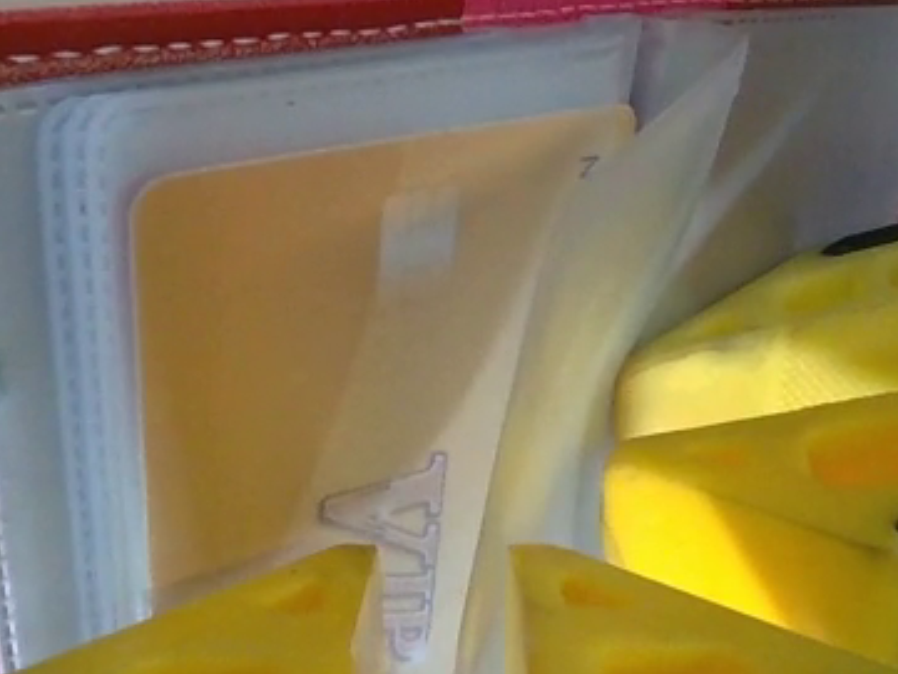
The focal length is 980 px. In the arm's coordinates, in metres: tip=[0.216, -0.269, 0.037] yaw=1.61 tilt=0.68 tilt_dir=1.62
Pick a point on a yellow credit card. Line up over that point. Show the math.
Yellow credit card: at (277, 354)
Going straight down, the gripper lands at: (384, 539)
Offset right in the image ≈ -0.010 m
Offset up in the image ≈ 0.026 m
Image right, in the arm's axes = (cos(yaw), sin(yaw)) = (cos(1.61), sin(1.61)) = (-0.039, 0.999)
Image up, in the arm's axes = (-sin(yaw), cos(yaw)) = (-0.999, -0.039)
Move = offset right × image right + offset up × image up = -0.010 × (-0.039, 0.999) + 0.026 × (-0.999, -0.039) = (-0.026, -0.011) m
Goal = tip + move = (0.216, -0.269) + (-0.026, -0.011) = (0.190, -0.280) m
Distance to move = √((-0.026)² + (-0.011)²) = 0.028 m
Lined up before the move (within 0.02 m)? 0.028 ≥ 0.02, so no
